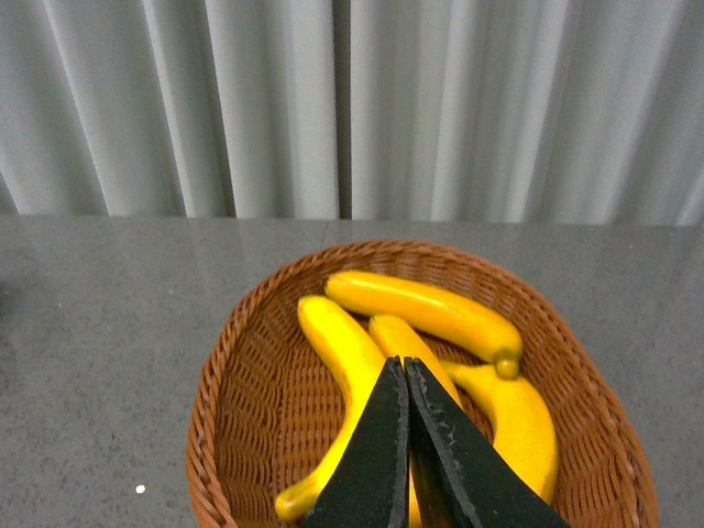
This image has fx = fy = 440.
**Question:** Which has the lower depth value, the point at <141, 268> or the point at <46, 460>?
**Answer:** point at <46, 460>

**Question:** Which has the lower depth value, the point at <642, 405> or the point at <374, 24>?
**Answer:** point at <642, 405>

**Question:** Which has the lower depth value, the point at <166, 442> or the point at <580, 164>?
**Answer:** point at <166, 442>

